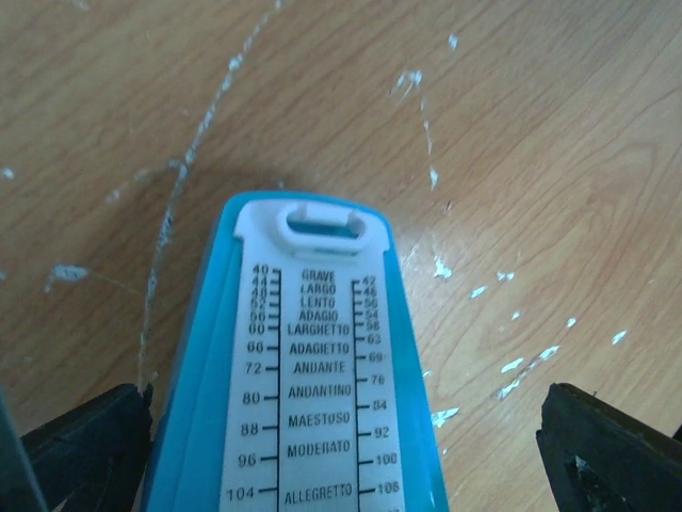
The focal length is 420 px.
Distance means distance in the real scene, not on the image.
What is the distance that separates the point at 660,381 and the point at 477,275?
128mm

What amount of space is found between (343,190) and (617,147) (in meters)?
0.114

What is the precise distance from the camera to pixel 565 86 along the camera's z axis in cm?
14.2

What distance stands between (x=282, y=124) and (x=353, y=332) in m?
0.058

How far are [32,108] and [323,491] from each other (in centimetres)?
9.8

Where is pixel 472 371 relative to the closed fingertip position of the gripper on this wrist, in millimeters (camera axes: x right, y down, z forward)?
(47, 6, 54)

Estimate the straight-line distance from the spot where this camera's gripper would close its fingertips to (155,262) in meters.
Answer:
0.058

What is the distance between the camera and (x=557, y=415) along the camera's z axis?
0.086m

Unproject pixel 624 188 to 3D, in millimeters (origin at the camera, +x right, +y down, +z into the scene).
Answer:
(113, -27, 162)

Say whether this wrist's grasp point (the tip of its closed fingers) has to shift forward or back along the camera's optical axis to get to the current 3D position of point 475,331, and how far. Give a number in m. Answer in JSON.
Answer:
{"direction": "forward", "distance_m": 0.051}

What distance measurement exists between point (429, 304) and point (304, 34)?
8.8cm

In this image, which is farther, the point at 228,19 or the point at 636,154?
the point at 636,154

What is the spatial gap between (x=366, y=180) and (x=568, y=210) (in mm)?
84

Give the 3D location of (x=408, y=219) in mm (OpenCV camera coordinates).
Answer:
(22, -12, 128)

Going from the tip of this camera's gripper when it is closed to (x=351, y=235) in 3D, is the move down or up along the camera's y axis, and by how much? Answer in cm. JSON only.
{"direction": "up", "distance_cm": 4.0}

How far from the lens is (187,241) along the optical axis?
10.5 cm

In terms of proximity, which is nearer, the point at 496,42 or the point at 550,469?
the point at 550,469

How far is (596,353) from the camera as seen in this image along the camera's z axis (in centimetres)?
17.4

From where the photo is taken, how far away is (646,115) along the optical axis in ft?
0.523

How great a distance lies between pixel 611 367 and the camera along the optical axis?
0.179 meters

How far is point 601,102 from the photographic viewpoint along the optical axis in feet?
0.490

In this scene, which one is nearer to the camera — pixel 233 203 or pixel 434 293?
pixel 233 203

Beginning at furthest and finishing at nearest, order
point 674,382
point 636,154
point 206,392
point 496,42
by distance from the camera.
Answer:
point 674,382, point 636,154, point 496,42, point 206,392

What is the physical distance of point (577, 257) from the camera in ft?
0.521

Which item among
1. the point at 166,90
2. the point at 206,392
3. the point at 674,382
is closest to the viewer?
the point at 206,392

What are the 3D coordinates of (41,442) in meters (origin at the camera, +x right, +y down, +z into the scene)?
(-0.047, 0.029, 0.066)

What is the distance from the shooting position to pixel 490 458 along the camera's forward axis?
16.0cm
